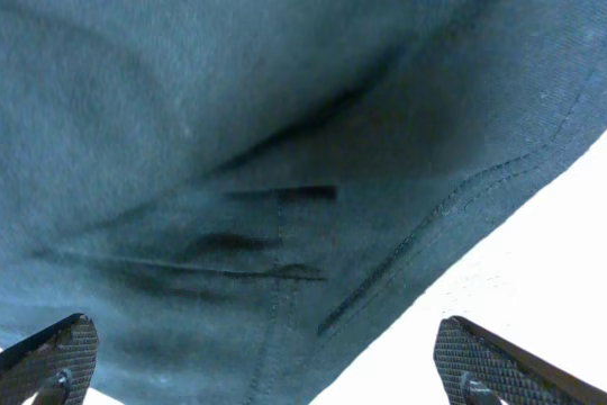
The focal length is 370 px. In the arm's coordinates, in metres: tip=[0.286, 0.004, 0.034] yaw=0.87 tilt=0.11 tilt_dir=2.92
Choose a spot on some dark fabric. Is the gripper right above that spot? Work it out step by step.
Dark fabric: at (213, 170)
Where the gripper would land: (271, 256)
Offset right in the image ~ -0.020 m
Offset up in the image ~ 0.034 m
Image right, in the arm's axes = (cos(yaw), sin(yaw)) = (cos(0.87), sin(0.87)) = (0.645, 0.764)
Image up, in the arm's axes = (-sin(yaw), cos(yaw)) = (-0.764, 0.645)
Move = offset right * image right + offset up * image up = -0.020 * (0.645, 0.764) + 0.034 * (-0.764, 0.645) = (-0.039, 0.007) m
Goal = tip + move = (0.286, 0.004) + (-0.039, 0.007) = (0.247, 0.011) m
Length of the move = sqrt((-0.039)**2 + 0.007**2) = 0.040 m
Lined up (within 0.02 m)? 0.040 >= 0.02, so no
